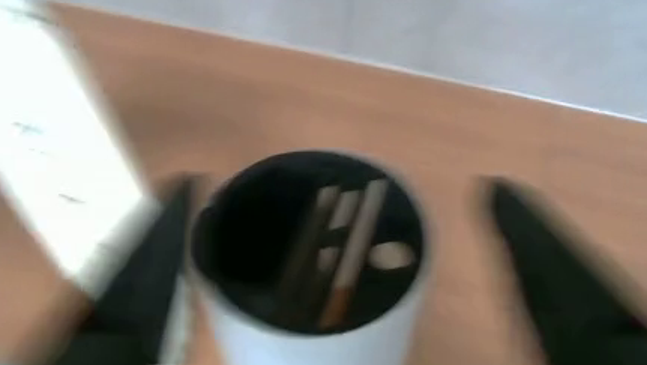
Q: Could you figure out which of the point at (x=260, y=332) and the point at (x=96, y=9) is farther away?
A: The point at (x=96, y=9).
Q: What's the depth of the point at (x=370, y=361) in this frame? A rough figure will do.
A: ~0.28 m.
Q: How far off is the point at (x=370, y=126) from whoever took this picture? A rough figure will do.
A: ~0.70 m.
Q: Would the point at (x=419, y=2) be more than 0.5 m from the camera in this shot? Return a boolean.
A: True
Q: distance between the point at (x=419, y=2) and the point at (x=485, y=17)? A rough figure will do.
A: ~0.09 m.
